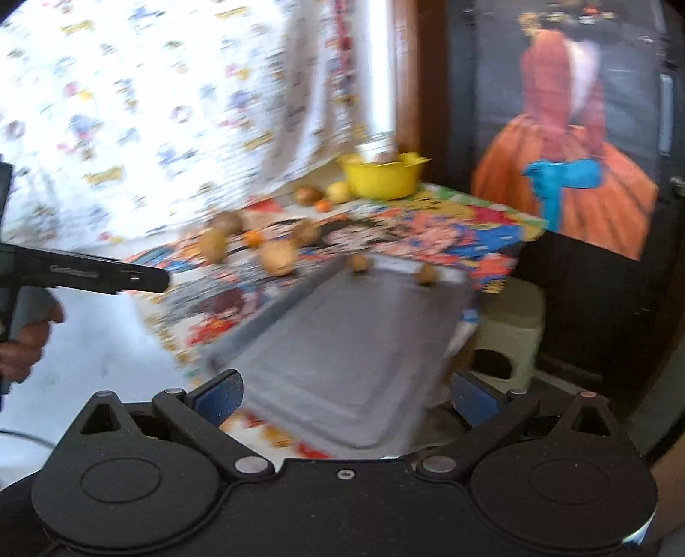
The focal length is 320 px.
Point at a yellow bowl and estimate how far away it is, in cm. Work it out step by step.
Location: (393, 181)
Edge pixels: (345, 178), (420, 175)
Size in pixels = √((420 − 345)² + (178 − 175)²) = 75 px
Physical size ≈ 17.8 cm
Depth = focal length × physical size / size in pixels = 320 × 17.8 / 75 = 75.9 cm
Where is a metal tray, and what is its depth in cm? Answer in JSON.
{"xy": [341, 360], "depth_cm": 29.4}
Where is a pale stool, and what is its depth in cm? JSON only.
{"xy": [512, 325], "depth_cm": 77.7}
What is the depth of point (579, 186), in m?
0.717
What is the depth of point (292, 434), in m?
0.213
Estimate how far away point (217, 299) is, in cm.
37.3
